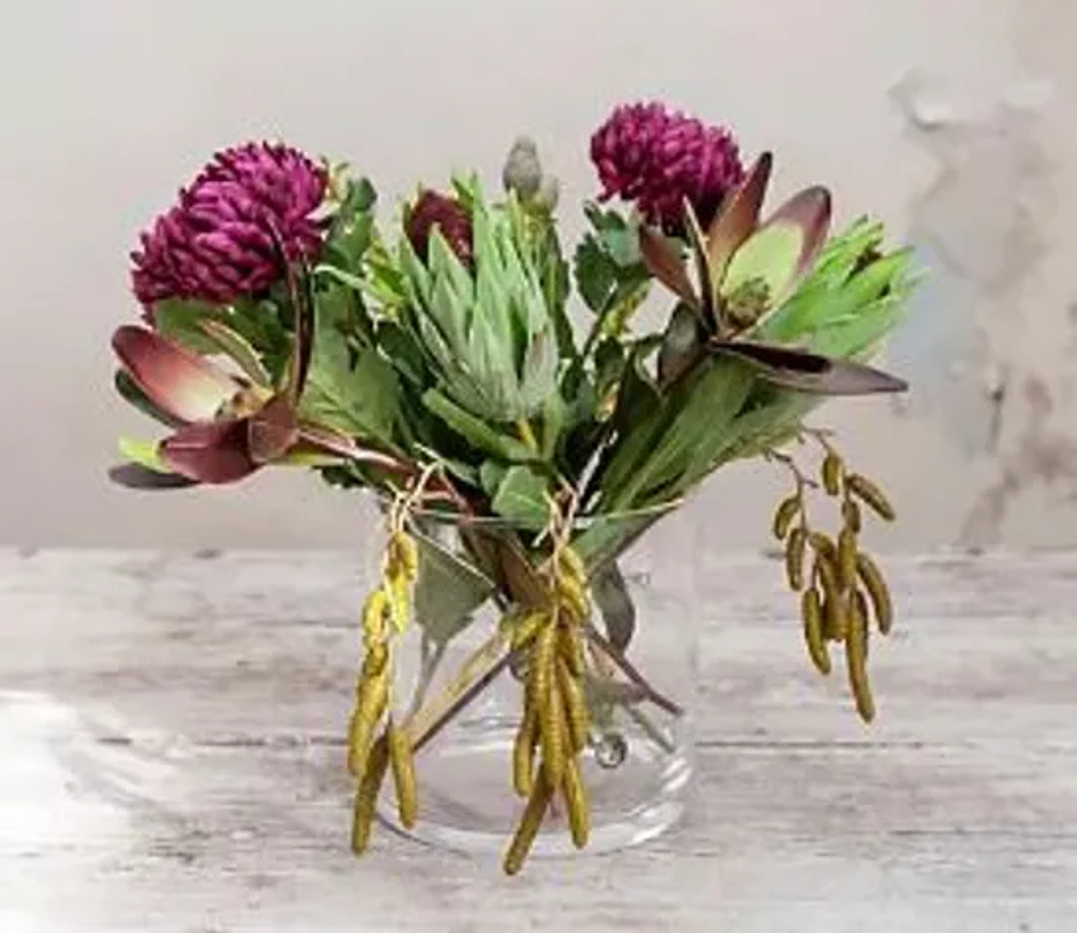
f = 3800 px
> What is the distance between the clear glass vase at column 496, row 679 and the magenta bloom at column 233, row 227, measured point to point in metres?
approx. 0.31 m
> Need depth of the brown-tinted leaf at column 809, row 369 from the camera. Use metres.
approx. 1.79 m
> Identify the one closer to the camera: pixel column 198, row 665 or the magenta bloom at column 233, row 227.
the magenta bloom at column 233, row 227
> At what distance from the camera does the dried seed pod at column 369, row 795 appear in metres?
approx. 1.81 m
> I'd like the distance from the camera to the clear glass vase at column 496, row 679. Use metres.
approx. 1.96 m
